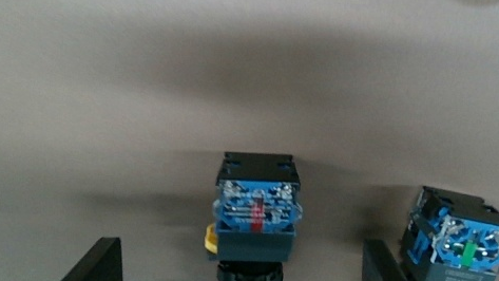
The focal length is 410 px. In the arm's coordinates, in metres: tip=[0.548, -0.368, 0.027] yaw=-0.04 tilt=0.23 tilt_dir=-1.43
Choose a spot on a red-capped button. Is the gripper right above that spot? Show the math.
Red-capped button: pixel (253, 237)
Going straight down, the gripper lands at: (243, 233)
Offset right in the image ≈ 0.004 m
Offset up in the image ≈ -0.003 m
Image right, in the arm's axes = (cos(yaw), sin(yaw)) = (cos(-0.04), sin(-0.04)) = (0.999, -0.040)
Image up, in the arm's axes = (-sin(yaw), cos(yaw)) = (0.040, 0.999)
Move = offset right × image right + offset up × image up = 0.004 × (0.999, -0.040) + (-0.003) × (0.040, 0.999) = (0.004, -0.003) m
Goal = tip + move = (0.548, -0.368) + (0.004, -0.003) = (0.552, -0.371) m
Distance to move = √(0.004² + (-0.003)²) = 0.005 m
Lined up (within 0.02 m)? 0.005 < 0.02, so yes
